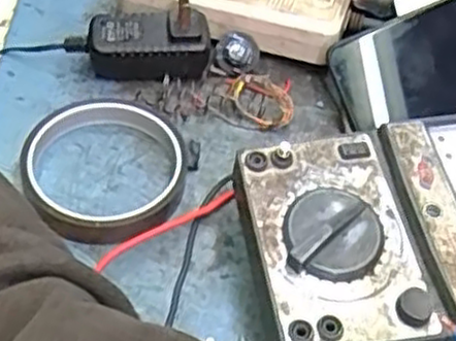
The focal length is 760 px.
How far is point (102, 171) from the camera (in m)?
0.398
